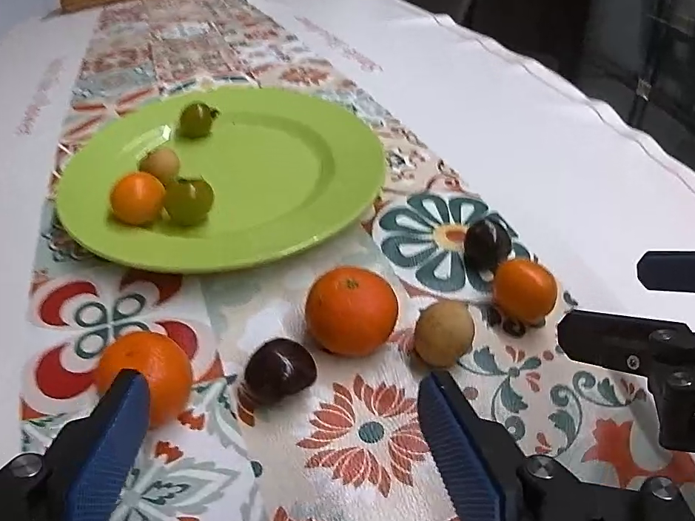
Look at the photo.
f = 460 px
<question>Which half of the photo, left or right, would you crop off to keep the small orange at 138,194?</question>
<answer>Right.</answer>
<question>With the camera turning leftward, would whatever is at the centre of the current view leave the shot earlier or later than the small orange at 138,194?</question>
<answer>Earlier.</answer>
